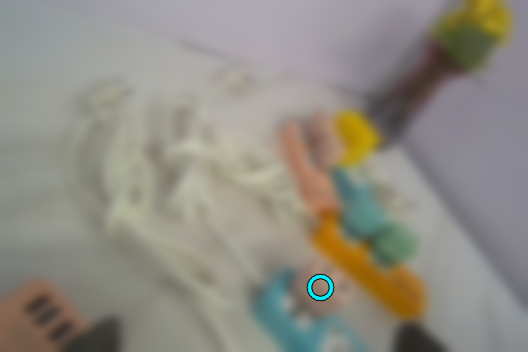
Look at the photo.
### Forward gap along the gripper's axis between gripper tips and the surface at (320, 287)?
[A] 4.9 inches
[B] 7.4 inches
[A]

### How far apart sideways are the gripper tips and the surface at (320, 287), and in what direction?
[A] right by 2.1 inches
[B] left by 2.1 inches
[A]

